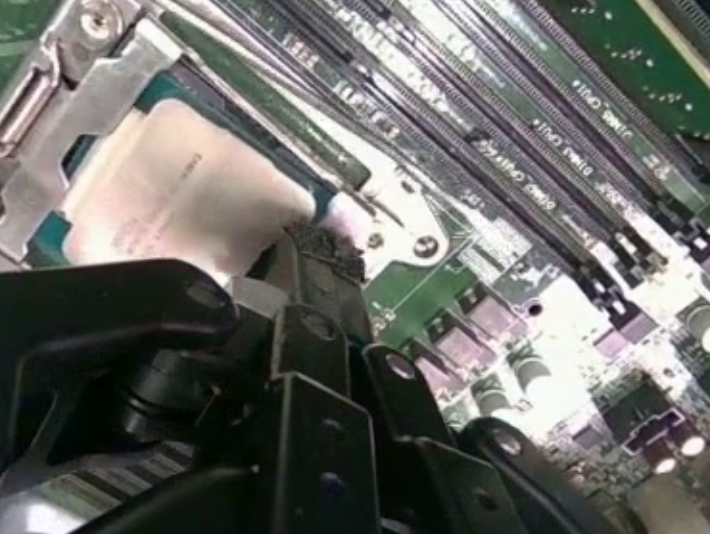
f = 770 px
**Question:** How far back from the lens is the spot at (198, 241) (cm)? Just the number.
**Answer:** 15.6

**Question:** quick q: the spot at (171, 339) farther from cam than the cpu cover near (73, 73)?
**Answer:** no

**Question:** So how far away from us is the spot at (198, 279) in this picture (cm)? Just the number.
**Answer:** 11.5

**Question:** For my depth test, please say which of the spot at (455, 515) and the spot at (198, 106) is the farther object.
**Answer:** spot at (198, 106)

